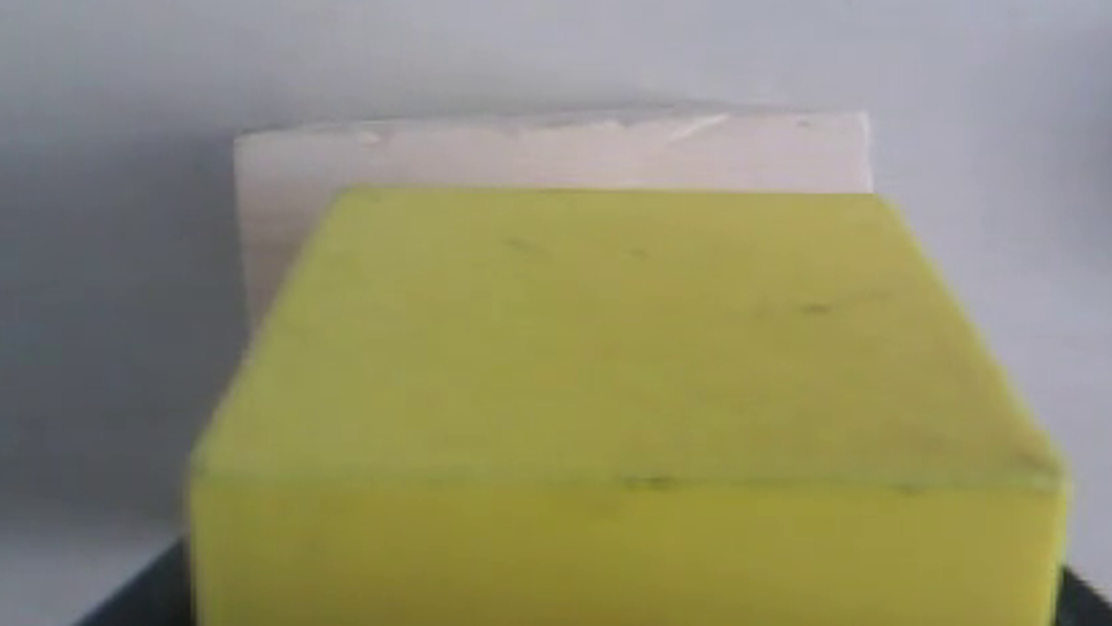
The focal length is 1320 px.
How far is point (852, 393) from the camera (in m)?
0.09
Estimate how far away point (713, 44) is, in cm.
24.4
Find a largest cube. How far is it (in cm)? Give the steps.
Pixel: (629, 517)
Edge pixels: (197, 578), (1054, 578)
Apparent size = 1054 − 197 = 857 px
Physical size ≈ 5.5 cm
Distance from the camera = focal length × physical size ÷ apparent size = 1320 × 5.5 ÷ 857 = 8.5 cm
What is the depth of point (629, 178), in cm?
16.7
